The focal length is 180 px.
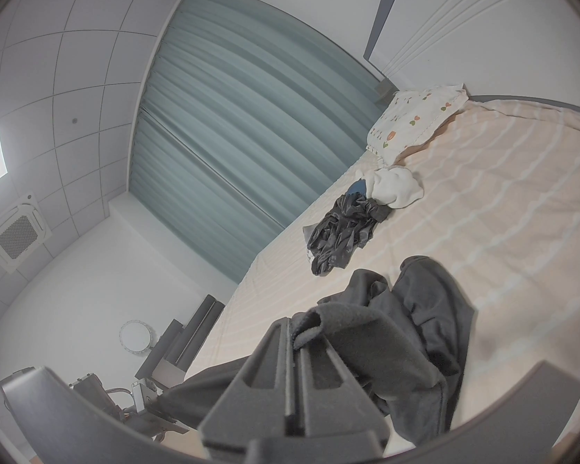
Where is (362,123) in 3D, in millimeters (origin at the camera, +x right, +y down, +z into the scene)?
(617, -911, 1319)

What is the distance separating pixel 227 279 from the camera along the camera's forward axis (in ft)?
10.043

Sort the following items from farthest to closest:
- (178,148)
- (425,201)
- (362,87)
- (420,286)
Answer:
(178,148), (362,87), (425,201), (420,286)

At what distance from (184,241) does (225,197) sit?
1436mm

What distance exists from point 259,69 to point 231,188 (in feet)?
4.195

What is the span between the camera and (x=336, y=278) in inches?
20.11

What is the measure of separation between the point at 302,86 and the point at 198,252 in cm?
288.4

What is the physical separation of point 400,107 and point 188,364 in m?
3.346

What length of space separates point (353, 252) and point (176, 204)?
2.728 metres

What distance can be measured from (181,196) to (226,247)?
0.999 meters

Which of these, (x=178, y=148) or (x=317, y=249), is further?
(x=178, y=148)

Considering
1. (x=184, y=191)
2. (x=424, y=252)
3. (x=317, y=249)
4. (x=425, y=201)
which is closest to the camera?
(x=424, y=252)

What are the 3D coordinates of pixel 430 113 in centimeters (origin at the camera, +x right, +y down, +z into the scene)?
(50.1, -41.3, 46.0)

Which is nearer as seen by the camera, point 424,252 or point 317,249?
point 424,252

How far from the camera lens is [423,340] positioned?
194mm

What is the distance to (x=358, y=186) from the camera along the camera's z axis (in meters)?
0.562

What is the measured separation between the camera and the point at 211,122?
1601mm

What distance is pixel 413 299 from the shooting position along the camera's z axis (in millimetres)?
242

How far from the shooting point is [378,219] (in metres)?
0.499

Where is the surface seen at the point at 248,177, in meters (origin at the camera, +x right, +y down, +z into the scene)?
(-0.444, -0.593, 1.873)

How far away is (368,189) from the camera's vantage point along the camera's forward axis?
483mm

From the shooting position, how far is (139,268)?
2.463 m

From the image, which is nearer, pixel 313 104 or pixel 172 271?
pixel 313 104
